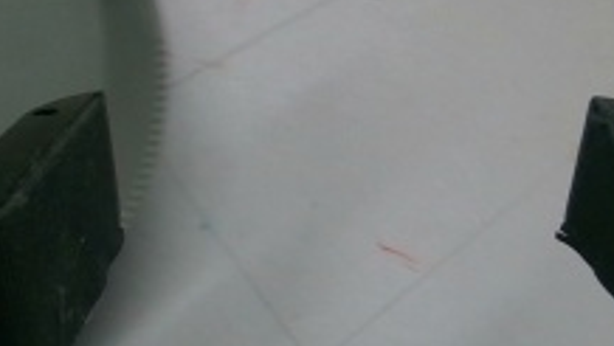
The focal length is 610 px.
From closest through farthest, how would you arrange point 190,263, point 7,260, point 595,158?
1. point 7,260
2. point 595,158
3. point 190,263

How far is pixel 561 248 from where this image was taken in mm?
189

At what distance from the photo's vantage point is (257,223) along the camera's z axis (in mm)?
176

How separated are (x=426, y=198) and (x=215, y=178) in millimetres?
64

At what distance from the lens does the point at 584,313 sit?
0.597 ft

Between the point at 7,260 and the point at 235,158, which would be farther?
the point at 235,158

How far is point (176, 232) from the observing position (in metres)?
0.171

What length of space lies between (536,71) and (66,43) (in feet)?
0.508

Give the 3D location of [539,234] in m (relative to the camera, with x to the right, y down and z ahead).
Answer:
(0.072, 0.019, 0.190)

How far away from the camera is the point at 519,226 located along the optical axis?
19.0 cm

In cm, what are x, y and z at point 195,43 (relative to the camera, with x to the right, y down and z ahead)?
(-3.5, -4.1, 19.2)

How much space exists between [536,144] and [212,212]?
0.108 meters

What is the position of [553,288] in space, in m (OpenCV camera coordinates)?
(0.074, 0.035, 0.184)

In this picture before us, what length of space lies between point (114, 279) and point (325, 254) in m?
0.059

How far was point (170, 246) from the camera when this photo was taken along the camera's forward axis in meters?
0.169

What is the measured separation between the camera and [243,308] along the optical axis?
166mm

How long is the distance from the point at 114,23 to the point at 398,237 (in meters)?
0.109

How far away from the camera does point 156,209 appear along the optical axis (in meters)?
0.173

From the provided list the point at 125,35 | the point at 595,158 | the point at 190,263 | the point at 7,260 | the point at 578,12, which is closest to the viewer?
the point at 7,260

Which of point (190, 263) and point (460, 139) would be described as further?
point (460, 139)

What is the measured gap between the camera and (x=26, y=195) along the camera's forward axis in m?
0.074

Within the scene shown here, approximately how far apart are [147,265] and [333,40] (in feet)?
0.307
